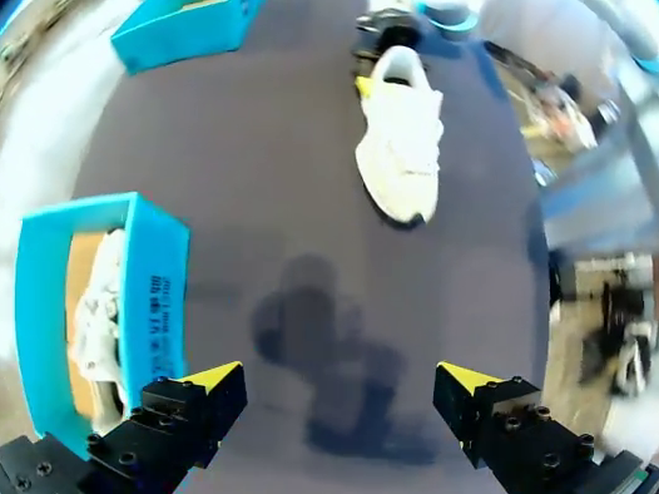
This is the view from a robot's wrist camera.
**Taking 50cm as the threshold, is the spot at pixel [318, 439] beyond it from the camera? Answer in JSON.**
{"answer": false}

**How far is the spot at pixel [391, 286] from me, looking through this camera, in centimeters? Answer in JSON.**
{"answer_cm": 36.0}

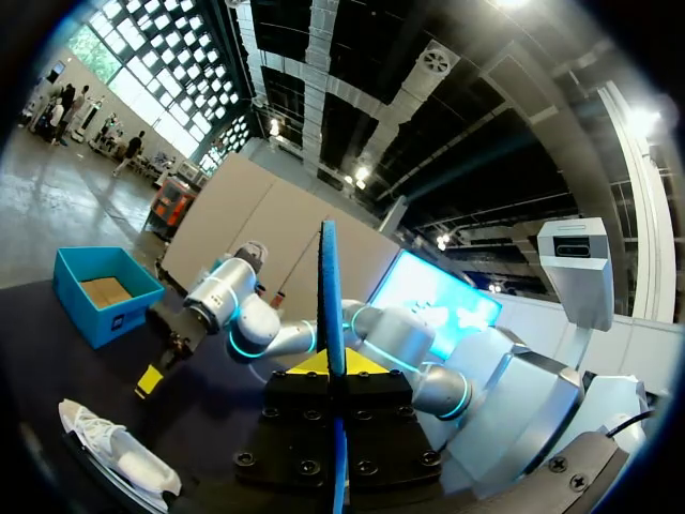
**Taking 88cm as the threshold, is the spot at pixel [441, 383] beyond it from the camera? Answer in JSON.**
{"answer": false}

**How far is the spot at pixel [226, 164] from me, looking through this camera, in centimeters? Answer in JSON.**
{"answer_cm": 235.8}

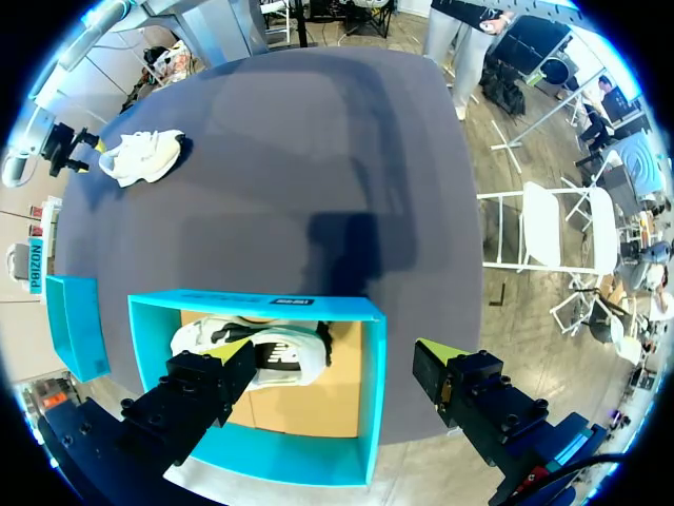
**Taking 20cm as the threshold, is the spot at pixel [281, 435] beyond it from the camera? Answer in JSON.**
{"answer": true}

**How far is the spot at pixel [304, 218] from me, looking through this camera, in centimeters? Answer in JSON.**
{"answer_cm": 37.3}

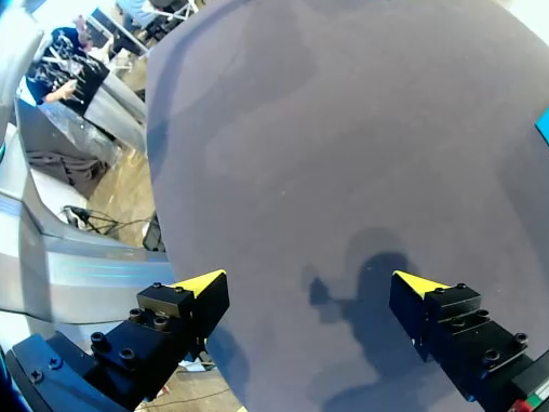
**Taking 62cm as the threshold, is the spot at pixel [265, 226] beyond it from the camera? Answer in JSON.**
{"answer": false}

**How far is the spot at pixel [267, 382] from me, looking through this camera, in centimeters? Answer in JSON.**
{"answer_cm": 26.3}

